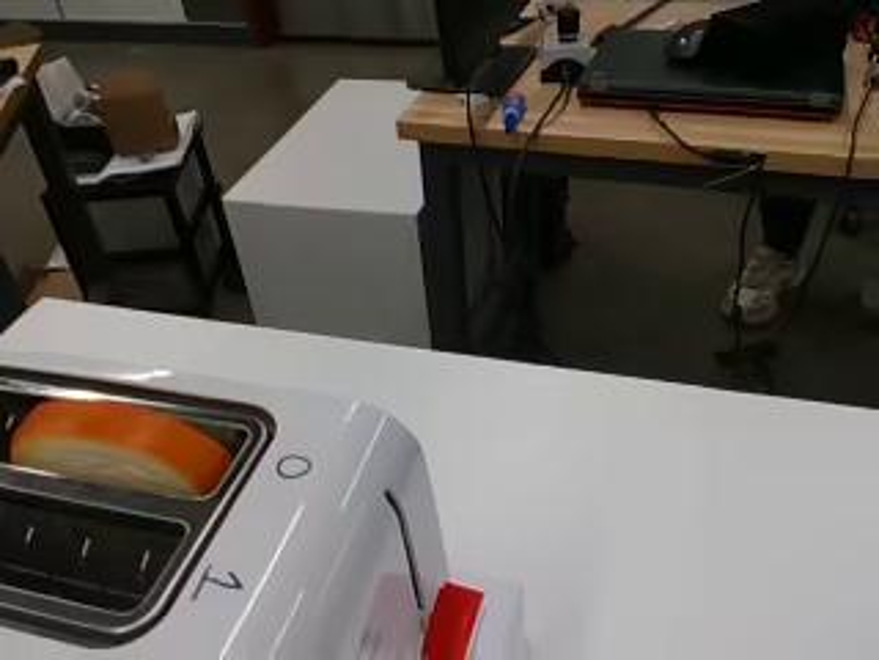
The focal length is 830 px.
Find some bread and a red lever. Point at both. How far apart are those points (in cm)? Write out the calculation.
Bread: pixel (116, 446), depth: about 32.9 cm
Red lever: pixel (451, 620), depth: about 37.6 cm
Difference across the image: about 15.7 cm
Depth difference = 37.6 - 32.9 = 4.7 cm
Total distance = sqrt(difference across the image^2 + depth difference^2) = sqrt(15.7^2 + 4.7^2) = 16.4 cm
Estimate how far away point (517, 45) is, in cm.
151.4
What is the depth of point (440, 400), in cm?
67.2
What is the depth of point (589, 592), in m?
0.522
